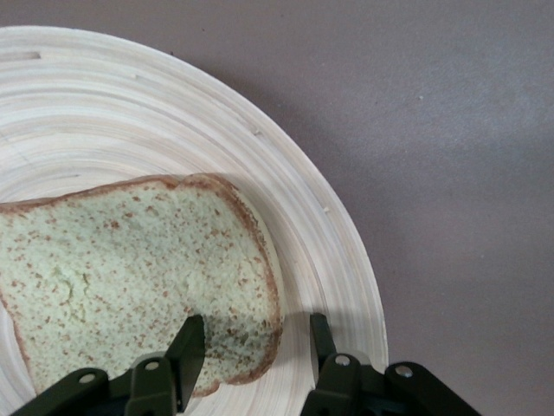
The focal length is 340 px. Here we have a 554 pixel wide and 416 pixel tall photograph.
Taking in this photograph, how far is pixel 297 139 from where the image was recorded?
174mm

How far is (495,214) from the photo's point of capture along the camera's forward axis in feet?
0.557

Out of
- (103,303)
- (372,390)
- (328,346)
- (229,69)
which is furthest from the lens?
(229,69)

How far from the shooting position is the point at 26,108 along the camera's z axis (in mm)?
155

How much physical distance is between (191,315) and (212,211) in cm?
4.9

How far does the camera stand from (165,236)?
0.482 ft

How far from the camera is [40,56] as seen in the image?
143mm

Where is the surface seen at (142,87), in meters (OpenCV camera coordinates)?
(-0.059, -0.052, 0.144)

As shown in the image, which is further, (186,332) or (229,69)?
(229,69)

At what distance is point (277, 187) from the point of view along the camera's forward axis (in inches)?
5.68

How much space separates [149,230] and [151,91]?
6.1cm

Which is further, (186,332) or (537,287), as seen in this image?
(537,287)

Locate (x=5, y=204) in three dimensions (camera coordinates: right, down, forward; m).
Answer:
(-0.129, -0.003, 0.157)

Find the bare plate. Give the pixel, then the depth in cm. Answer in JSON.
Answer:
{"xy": [291, 217], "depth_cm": 14.6}

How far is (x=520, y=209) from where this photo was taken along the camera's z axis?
16.8cm

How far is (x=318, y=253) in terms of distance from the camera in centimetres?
14.7

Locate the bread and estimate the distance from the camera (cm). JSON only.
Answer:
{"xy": [121, 269], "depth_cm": 15.1}

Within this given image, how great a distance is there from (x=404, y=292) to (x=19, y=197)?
0.211 meters

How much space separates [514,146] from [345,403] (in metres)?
0.152
